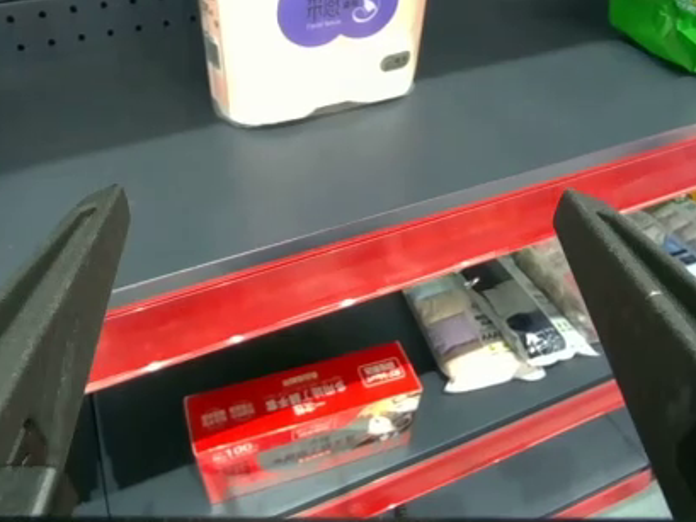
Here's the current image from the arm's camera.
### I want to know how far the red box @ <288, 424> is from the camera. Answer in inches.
22.3

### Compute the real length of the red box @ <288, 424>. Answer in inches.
9.5

